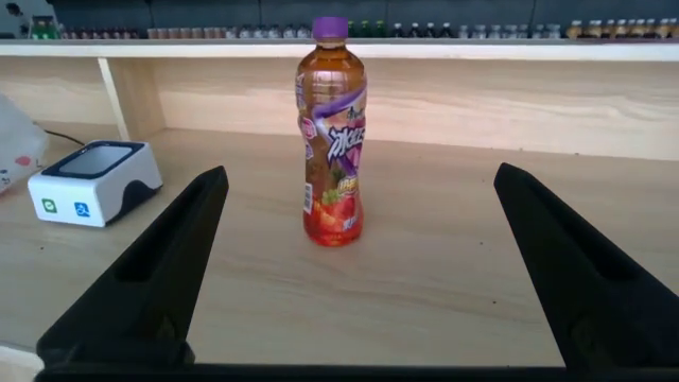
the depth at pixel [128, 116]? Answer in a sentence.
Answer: Pixel [128, 116] sits 64 cm from the camera.
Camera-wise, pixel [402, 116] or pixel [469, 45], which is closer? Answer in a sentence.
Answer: Of pixel [402, 116] and pixel [469, 45], the shallower in depth is pixel [469, 45].
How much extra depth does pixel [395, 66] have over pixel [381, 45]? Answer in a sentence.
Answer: The difference in camera distance, pixel [395, 66] minus pixel [381, 45], is 12 cm.
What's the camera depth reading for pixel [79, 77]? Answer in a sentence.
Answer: Pixel [79, 77] appears at a camera distance of 73 cm.
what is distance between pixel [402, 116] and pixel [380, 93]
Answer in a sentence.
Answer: Pixel [402, 116] and pixel [380, 93] sit about 6 cm from each other.
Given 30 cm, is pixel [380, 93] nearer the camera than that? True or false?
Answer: False.
